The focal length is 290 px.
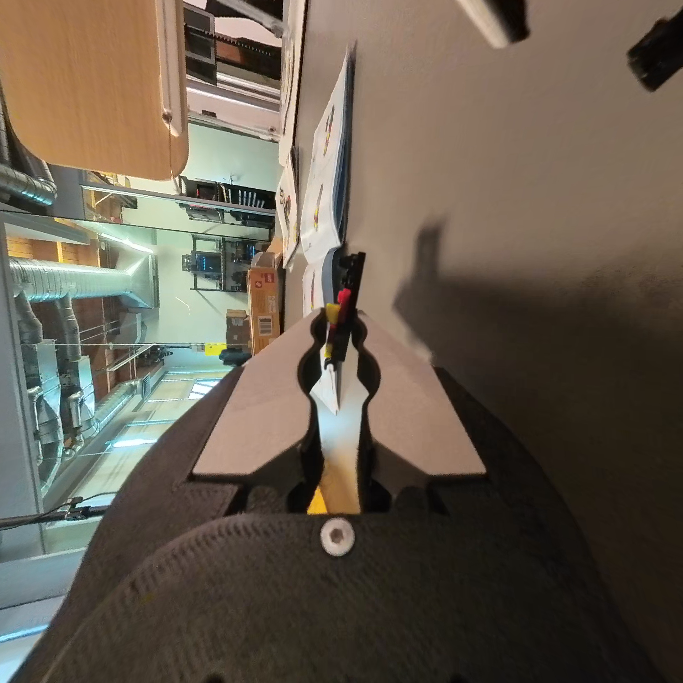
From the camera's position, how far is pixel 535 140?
0.260 ft

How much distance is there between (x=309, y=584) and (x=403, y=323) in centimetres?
11.3

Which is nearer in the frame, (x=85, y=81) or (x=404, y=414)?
(x=404, y=414)

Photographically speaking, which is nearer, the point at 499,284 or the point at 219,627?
the point at 219,627

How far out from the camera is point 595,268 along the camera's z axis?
6.6cm

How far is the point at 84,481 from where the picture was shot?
12.977 feet

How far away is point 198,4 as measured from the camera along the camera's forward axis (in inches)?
90.65

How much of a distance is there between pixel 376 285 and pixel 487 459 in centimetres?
11.7

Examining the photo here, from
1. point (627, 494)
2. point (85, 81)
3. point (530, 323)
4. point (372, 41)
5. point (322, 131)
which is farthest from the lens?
point (85, 81)

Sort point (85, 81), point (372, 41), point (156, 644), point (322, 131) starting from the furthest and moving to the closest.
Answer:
point (85, 81) → point (322, 131) → point (372, 41) → point (156, 644)

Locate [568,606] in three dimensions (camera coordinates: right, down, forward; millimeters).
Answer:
(34, 40, 43)

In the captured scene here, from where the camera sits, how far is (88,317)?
4.484 m

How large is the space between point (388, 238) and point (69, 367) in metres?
4.880

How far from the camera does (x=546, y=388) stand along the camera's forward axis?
0.248 ft

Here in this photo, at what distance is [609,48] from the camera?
0.208 feet

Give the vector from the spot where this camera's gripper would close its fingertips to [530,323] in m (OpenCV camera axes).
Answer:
(0.053, 0.010, -0.072)

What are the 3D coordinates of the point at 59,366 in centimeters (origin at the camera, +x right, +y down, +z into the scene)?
(-345.9, 31.2, 351.1)

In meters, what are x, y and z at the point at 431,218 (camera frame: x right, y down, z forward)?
(0.038, -0.052, 0.121)

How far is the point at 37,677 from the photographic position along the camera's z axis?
0.039 metres

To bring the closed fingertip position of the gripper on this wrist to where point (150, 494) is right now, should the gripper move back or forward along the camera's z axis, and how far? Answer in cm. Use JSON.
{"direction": "back", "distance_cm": 9.2}

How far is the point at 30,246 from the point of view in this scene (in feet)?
10.763

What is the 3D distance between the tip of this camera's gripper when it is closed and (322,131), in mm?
215

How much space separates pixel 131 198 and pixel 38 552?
15.017 feet

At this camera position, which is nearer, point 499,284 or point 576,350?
point 576,350

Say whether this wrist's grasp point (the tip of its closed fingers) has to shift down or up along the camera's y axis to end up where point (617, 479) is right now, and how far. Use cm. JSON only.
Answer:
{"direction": "down", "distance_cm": 4.5}

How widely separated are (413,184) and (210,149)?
4762mm

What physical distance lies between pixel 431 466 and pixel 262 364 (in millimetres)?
60
